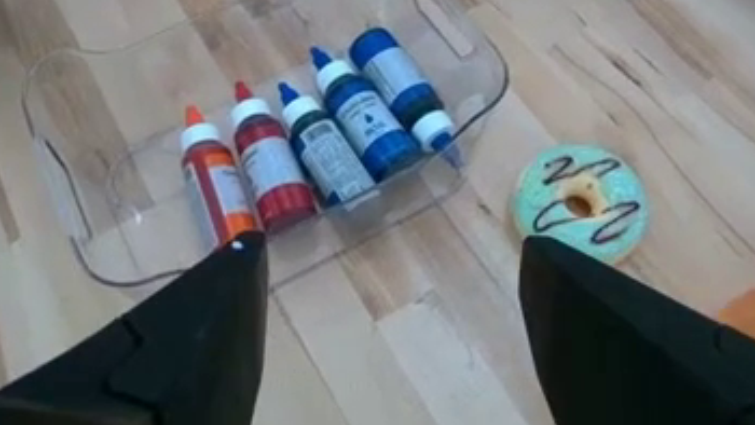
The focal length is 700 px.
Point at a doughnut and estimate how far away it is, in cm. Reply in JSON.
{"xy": [581, 206], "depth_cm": 44.1}
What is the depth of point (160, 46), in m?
0.560
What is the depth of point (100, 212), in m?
0.488
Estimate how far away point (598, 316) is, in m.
0.079
